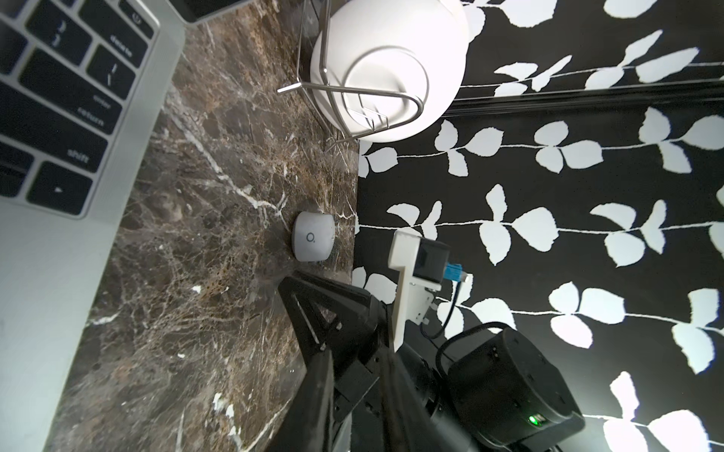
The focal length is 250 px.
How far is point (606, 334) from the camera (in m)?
0.576
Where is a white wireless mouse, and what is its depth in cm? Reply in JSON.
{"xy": [313, 234], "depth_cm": 32.1}
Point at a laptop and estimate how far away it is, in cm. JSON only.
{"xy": [89, 55], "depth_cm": 11.1}
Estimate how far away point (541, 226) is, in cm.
64.6
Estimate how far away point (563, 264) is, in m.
0.620
